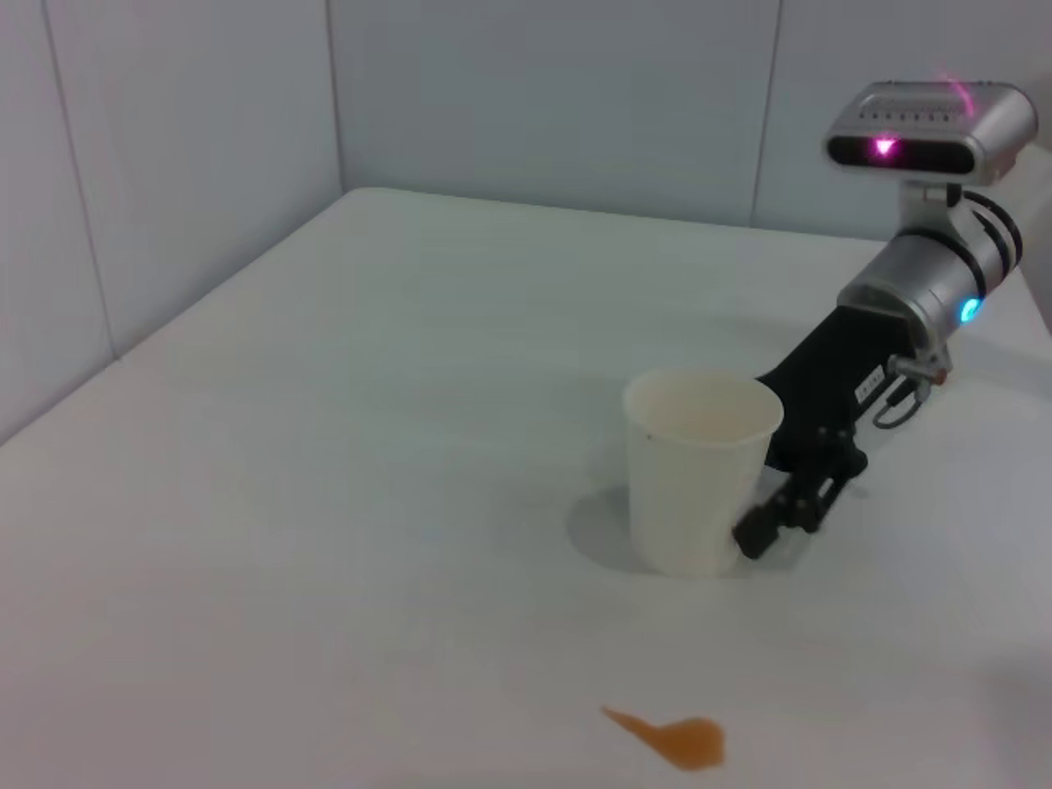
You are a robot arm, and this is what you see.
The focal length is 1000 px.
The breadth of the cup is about 59 millimetres.
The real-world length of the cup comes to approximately 96 millimetres.
